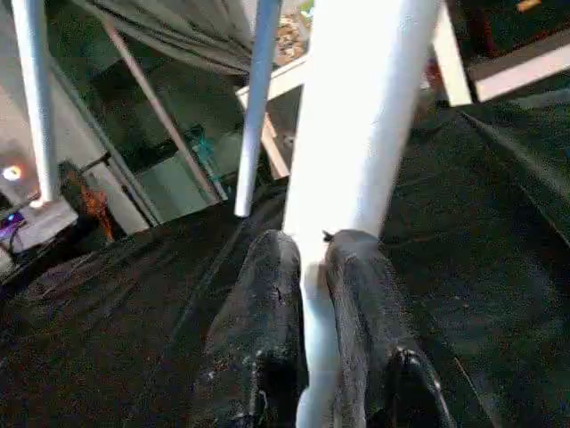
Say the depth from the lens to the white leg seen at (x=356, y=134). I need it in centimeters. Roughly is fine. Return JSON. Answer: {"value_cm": 11}
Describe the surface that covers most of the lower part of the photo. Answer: It is a dark, black cloth-like covering with some creases.
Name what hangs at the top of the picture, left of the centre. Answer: A greyish draped curtain or cloth
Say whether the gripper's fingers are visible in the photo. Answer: Yes, they are.
